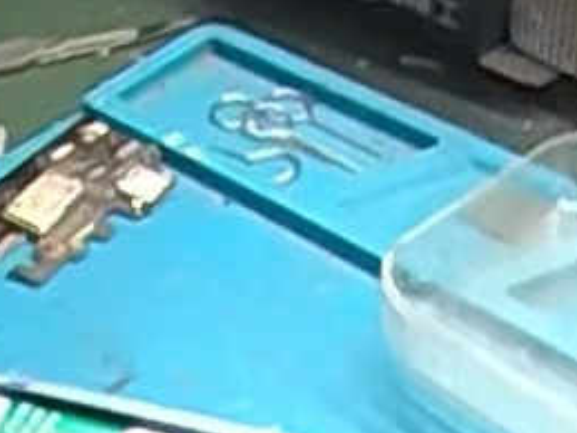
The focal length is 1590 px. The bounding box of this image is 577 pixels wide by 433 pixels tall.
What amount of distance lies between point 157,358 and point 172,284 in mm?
18

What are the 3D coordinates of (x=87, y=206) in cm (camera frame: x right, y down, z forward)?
(-3.8, -0.2, 29.7)

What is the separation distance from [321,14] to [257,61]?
0.073 feet

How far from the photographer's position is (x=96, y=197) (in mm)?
299

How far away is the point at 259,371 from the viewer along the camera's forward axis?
26.5 cm

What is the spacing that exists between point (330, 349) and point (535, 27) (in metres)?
0.086

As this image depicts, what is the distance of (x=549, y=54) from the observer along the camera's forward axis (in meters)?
0.318

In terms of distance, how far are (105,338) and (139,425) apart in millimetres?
33

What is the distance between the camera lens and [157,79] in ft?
1.091

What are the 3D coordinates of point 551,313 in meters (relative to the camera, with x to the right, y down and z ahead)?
(0.043, 0.016, 0.272)

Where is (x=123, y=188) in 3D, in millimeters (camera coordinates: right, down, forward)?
(-31, -5, 301)

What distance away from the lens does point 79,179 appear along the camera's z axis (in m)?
0.304

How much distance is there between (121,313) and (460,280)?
58mm

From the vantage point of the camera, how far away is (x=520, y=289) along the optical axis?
0.276m

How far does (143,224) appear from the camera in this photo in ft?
0.967

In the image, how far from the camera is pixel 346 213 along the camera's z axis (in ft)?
0.983

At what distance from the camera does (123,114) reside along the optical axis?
32.0cm
